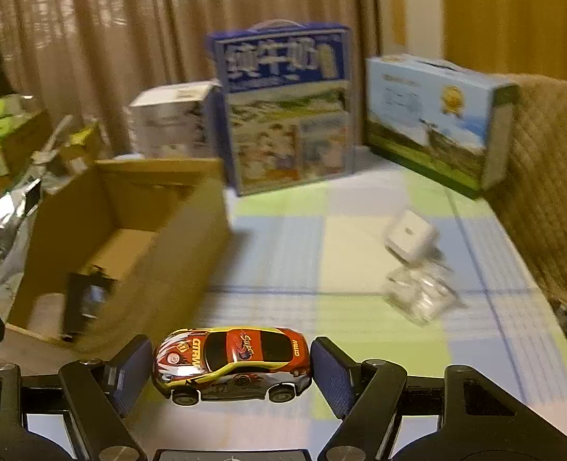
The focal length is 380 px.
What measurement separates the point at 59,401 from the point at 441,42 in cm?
86.0

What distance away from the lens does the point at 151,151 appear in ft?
2.153

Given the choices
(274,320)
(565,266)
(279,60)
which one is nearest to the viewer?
(274,320)

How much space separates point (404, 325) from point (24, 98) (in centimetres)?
161.2

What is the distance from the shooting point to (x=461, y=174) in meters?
0.630

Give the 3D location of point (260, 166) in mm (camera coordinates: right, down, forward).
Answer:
(-38, -109, 654)

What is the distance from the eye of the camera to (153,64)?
5.119 feet

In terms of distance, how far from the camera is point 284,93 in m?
0.597

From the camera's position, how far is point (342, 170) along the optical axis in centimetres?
70.9

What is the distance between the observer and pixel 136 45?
58.93 inches

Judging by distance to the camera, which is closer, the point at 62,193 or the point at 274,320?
the point at 274,320

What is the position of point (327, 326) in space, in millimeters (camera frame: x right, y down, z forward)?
(51, 107, 423)

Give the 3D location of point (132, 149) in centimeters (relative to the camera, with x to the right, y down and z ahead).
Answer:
(-73.5, -41.0, 177.0)

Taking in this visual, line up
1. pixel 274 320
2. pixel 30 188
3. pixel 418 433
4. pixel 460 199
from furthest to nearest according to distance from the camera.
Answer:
pixel 460 199 > pixel 274 320 > pixel 418 433 > pixel 30 188

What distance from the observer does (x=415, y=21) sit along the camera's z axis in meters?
0.870

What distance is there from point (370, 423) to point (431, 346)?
1.189ft

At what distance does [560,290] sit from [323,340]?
40.78 inches

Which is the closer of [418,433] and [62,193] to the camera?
[418,433]

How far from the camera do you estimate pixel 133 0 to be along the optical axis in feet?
4.542

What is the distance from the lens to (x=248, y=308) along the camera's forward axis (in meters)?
0.454

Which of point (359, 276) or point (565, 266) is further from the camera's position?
point (565, 266)

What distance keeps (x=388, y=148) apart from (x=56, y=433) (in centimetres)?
73.1

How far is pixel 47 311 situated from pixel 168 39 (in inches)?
54.67
